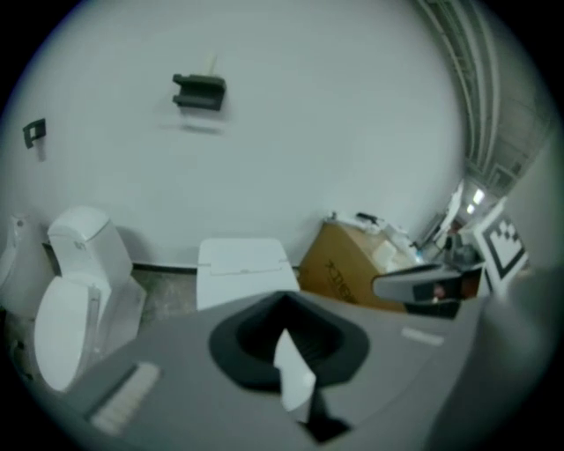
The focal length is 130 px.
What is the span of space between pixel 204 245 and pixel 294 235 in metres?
0.567

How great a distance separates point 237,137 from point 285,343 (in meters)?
0.764

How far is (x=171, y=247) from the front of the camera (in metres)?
0.664

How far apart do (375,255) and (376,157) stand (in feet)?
1.970

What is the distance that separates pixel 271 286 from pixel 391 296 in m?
0.443

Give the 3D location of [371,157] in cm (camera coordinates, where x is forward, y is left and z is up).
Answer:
(67.3, -54.0, 42.6)

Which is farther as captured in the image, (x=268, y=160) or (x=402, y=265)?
(x=402, y=265)

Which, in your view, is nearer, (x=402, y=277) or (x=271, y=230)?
(x=402, y=277)

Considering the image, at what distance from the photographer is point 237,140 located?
1.520 ft

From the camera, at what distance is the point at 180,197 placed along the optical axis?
0.524m

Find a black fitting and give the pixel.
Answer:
(200, 92)

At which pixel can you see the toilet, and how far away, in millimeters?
[242, 271], 507 millimeters

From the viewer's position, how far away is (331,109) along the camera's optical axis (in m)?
0.462

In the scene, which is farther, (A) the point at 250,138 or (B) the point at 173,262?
(B) the point at 173,262

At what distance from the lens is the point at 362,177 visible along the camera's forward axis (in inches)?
29.67

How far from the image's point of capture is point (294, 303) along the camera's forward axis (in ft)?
0.289

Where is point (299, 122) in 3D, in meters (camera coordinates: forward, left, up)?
(0.479, -0.067, 0.442)

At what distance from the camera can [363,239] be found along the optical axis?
0.744 metres

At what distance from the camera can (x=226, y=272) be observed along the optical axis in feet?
1.566
